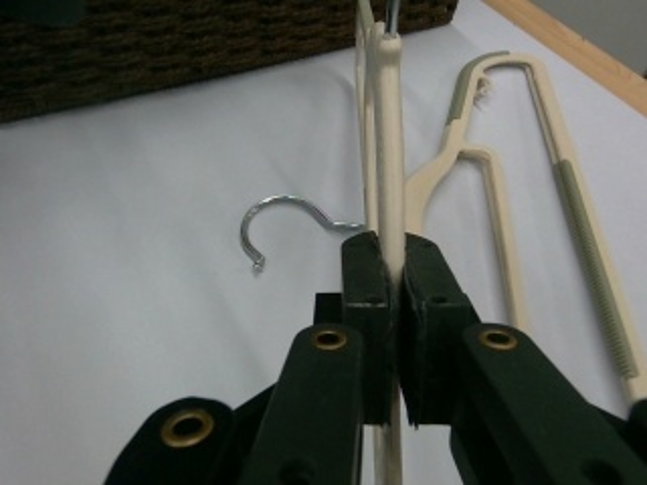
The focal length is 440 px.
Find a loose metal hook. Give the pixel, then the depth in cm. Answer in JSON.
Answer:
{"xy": [284, 201], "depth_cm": 26.3}

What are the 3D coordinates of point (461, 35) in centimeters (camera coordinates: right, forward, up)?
(12.7, 39.3, 18.9)

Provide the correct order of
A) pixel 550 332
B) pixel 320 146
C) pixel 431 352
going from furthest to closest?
pixel 320 146 > pixel 550 332 > pixel 431 352

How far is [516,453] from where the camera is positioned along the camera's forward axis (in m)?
0.052

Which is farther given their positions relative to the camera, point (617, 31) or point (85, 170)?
point (617, 31)

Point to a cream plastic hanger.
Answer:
[385, 130]

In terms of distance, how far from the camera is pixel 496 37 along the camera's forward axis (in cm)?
39.5

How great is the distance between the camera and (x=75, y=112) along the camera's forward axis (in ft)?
0.967

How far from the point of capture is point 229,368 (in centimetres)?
20.3

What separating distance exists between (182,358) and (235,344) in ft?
0.079

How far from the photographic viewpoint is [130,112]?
0.299 m

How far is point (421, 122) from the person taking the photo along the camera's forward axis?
1.038 feet

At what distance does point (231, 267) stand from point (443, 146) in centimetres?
16.1

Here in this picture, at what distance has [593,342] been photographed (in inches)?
8.77

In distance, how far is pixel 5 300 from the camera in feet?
0.709

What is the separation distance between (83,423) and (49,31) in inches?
8.39

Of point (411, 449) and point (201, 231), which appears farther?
point (201, 231)

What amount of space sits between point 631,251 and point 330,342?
0.868 ft

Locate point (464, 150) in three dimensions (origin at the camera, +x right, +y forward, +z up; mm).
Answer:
(94, 288, 61)
